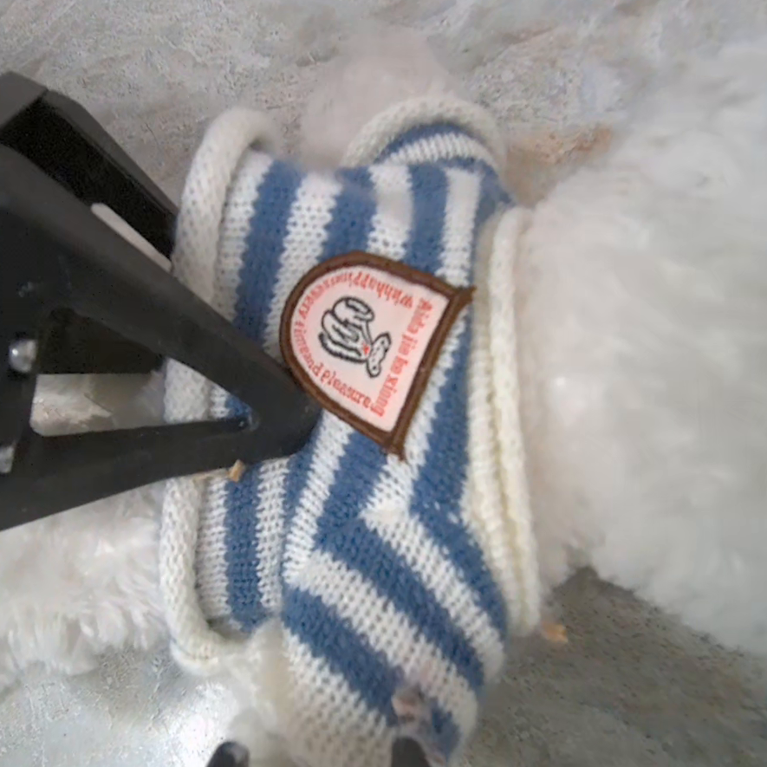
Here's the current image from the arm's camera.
In the real world, how wide is the badge at pixel (367, 312)?
3.5 centimeters

Looking at this photo, what's the depth of the badge at pixel (367, 312)?
11.8 centimeters

Guess how far the blue-and-white striped knitted sweater is from the lens.
11.5 centimeters

